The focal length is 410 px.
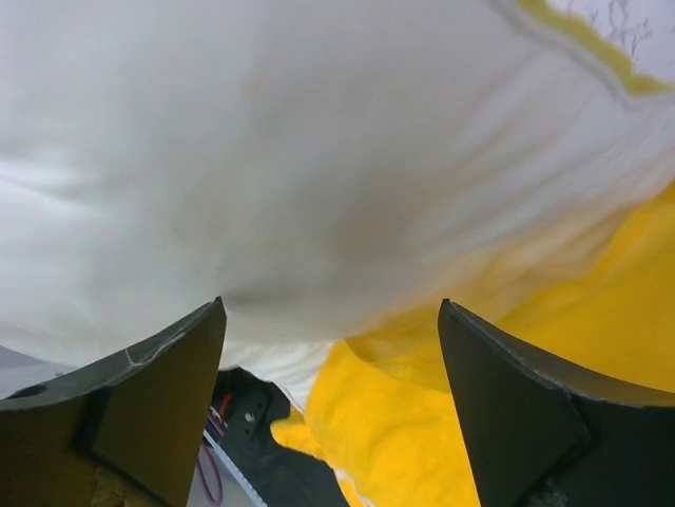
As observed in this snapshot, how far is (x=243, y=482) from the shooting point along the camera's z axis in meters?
0.52

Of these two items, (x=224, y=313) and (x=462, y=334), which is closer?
(x=462, y=334)

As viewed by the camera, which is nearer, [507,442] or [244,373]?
[507,442]

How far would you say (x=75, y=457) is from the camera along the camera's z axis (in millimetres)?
66

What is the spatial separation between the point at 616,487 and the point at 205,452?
2.006ft

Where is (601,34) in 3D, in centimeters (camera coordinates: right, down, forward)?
(26.2, -21.6, 40.1)

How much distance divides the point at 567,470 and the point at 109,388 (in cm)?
8.2

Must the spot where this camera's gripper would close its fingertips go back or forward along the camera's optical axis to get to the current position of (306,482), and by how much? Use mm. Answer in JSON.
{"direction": "forward", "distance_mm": 318}

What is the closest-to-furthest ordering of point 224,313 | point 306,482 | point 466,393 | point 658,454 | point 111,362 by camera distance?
point 658,454 < point 111,362 < point 466,393 < point 224,313 < point 306,482

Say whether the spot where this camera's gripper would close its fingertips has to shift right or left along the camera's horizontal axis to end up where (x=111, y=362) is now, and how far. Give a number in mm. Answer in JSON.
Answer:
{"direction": "left", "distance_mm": 48}

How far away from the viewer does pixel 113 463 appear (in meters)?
0.08

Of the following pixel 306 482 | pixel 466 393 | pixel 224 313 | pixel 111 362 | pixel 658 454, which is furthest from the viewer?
pixel 306 482

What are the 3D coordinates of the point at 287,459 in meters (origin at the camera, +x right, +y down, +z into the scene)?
(-0.058, 0.245, 0.490)

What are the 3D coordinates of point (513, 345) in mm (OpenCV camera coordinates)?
(44, 22, 101)

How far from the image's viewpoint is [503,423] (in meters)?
0.10

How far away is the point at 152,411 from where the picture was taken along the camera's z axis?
92mm

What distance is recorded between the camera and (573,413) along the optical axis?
2.62 inches

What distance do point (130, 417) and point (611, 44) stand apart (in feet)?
1.63

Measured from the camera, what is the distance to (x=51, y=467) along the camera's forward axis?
61 mm

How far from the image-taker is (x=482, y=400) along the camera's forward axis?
0.11m

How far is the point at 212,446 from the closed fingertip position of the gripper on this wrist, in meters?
0.52

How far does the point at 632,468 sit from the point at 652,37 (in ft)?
1.52

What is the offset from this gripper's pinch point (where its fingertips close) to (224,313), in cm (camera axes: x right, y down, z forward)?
(-3.8, 0.1, 0.0)

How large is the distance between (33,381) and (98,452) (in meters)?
0.46

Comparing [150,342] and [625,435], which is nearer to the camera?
[625,435]

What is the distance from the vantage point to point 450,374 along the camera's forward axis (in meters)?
0.14
